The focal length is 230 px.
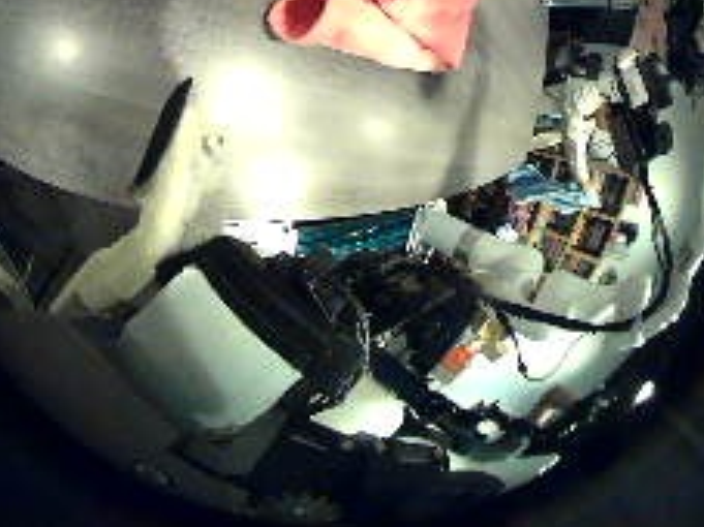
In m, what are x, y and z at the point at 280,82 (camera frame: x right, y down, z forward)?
(-0.069, -0.157, 0.165)

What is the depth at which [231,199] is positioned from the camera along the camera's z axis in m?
0.23

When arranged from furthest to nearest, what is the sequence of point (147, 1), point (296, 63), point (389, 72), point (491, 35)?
point (491, 35) > point (389, 72) > point (296, 63) > point (147, 1)

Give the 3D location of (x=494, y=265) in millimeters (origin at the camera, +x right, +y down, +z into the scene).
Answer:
(304, 38, 520)

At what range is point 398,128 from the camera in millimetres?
290

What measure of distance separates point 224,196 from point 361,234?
0.34 m

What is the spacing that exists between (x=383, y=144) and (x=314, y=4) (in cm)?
20.2

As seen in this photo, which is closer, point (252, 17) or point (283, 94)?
point (252, 17)

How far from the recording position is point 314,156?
244mm

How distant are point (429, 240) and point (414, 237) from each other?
0.05 metres

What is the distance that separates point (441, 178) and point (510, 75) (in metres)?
0.37

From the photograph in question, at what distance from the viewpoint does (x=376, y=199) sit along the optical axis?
13.93 inches

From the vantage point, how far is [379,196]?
0.35 meters

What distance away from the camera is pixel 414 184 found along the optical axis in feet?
1.27

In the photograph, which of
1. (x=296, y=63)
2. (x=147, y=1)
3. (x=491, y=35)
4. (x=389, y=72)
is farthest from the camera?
(x=491, y=35)

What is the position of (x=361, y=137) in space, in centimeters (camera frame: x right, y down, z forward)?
(1.3, -14.8, 26.4)

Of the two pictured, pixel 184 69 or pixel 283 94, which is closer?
pixel 184 69

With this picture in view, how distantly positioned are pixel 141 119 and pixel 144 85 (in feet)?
0.10

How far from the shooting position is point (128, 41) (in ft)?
0.25

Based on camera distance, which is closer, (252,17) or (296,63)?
(252,17)

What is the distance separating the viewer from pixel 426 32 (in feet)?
0.61

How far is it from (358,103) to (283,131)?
0.10m

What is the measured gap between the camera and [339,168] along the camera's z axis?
10.87 inches
